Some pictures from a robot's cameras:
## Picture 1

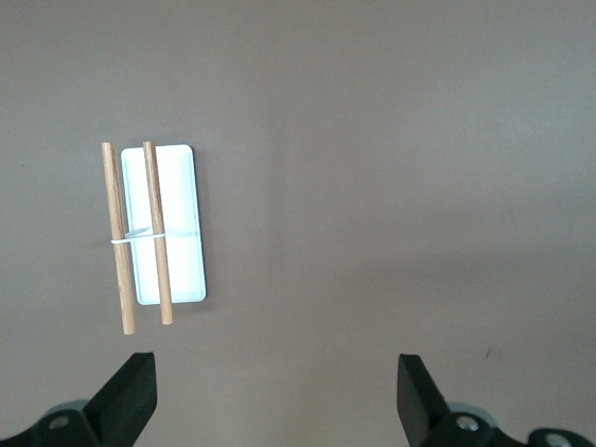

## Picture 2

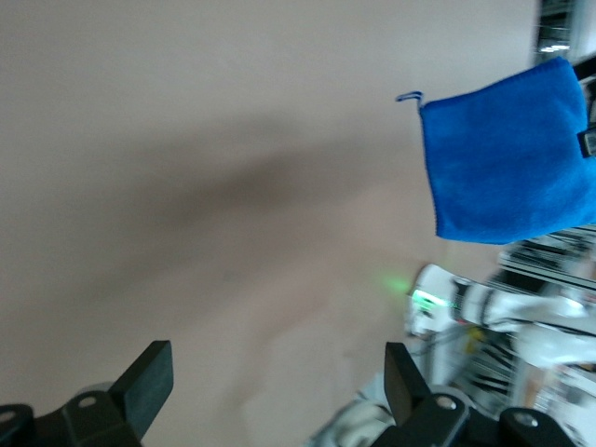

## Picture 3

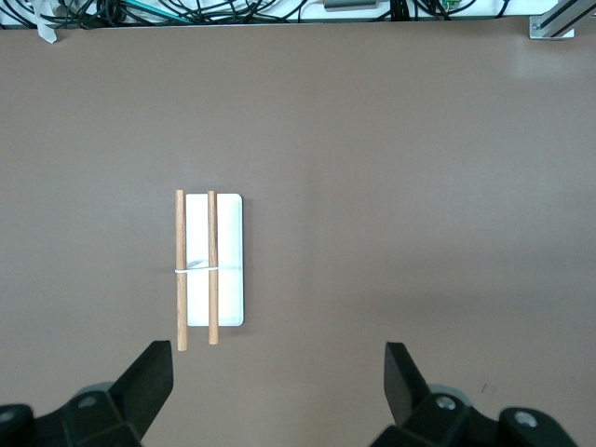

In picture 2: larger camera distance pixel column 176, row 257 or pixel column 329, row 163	pixel column 329, row 163
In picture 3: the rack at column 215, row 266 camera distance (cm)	56
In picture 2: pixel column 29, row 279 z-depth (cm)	40
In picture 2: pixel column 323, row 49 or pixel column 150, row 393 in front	pixel column 150, row 393
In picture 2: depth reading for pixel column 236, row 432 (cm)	65
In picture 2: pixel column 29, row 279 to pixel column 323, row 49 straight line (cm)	54
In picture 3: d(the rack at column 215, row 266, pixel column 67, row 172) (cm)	36
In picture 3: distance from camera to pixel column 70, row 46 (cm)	67
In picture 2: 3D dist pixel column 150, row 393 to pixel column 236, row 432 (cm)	61
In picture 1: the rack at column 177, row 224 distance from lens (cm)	63
